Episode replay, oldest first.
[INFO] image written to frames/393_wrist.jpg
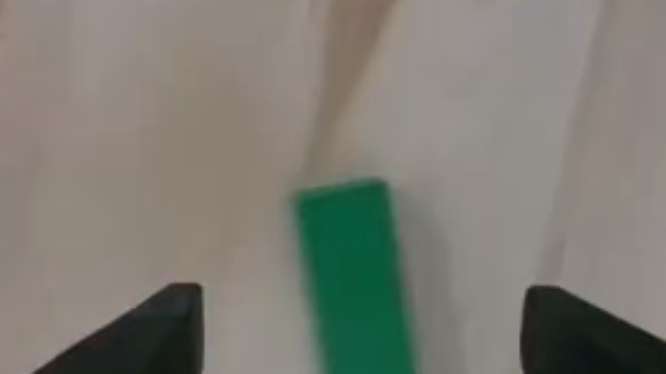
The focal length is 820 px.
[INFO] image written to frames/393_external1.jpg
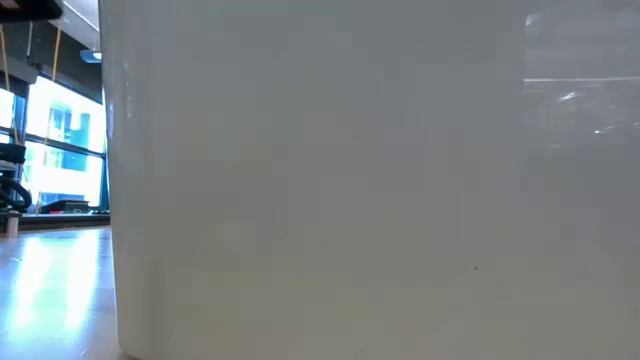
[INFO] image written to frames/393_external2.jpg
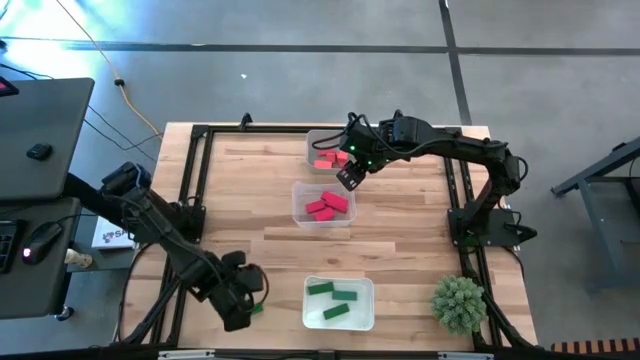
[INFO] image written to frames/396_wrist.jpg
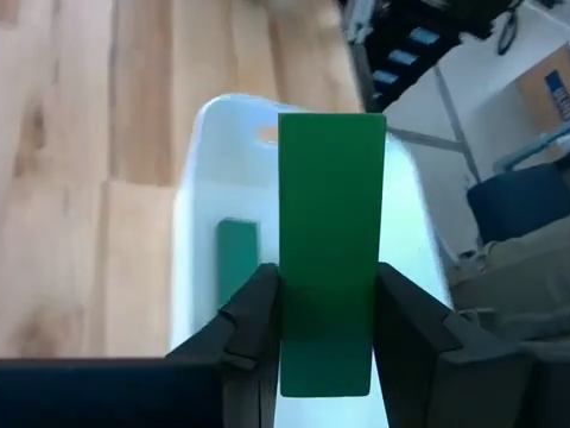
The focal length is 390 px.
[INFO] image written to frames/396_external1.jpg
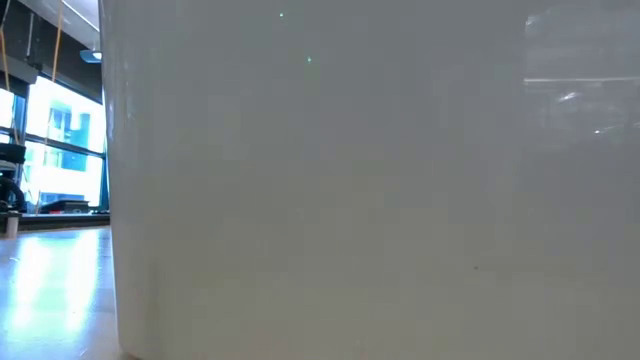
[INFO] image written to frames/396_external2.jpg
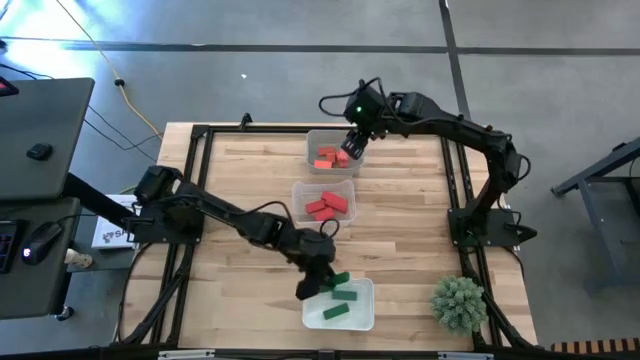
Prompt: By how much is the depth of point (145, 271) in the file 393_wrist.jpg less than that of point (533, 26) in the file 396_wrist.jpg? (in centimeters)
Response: 349.9 cm

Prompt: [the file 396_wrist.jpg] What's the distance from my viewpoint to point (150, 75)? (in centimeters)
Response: 28.7 cm

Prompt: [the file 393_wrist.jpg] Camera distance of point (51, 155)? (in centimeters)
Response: 21.6 cm

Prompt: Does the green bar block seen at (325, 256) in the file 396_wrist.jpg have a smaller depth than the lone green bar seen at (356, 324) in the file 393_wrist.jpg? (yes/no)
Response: yes

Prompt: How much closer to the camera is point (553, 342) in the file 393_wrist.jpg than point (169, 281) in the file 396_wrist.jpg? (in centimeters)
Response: 13.3 cm

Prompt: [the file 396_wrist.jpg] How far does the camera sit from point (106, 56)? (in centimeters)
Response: 27.6 cm

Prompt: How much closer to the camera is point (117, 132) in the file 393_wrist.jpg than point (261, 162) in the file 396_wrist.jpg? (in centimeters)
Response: 3.5 cm

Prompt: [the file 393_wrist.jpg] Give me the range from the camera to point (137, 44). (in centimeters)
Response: 21.8 cm

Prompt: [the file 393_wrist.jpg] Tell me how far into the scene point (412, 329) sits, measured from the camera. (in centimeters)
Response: 24.1 cm

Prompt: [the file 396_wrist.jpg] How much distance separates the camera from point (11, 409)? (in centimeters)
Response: 3.6 cm

